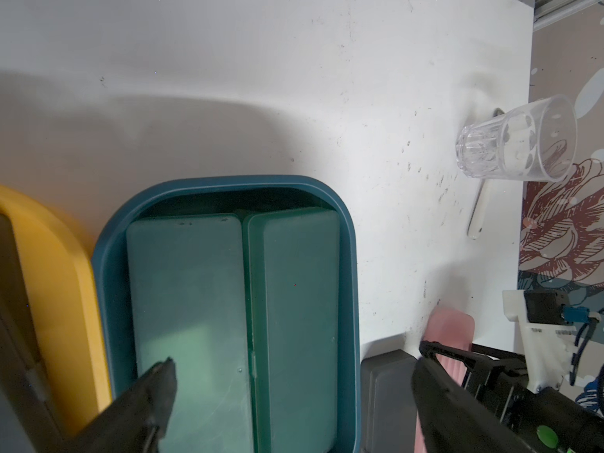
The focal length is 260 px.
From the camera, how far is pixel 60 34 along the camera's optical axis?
16.1 cm

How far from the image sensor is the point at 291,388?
0.187 m

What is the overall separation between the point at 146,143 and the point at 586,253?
62.8 centimetres

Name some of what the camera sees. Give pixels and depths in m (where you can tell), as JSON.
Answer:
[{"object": "clear glass", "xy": [516, 145]}, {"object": "green box", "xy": [299, 307], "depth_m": 0.183}]

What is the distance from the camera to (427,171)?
12.75 inches

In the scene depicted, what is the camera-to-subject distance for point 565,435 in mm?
228

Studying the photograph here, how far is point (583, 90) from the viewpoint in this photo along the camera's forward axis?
418mm

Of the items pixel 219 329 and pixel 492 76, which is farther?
pixel 492 76

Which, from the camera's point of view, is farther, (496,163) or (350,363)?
(496,163)

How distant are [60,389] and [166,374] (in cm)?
12.1

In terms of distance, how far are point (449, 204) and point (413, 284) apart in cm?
11.0

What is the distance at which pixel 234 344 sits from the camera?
17.1 cm

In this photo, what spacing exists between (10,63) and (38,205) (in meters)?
0.109

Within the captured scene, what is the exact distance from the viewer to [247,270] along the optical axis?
6.82 inches

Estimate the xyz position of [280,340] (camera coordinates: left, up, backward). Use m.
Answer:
(0.015, -0.071, -0.176)

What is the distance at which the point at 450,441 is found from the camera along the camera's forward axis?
0.261 feet

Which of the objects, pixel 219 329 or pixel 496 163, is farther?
pixel 496 163

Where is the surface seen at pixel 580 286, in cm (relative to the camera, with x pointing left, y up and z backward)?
(-45.7, -9.2, -44.7)
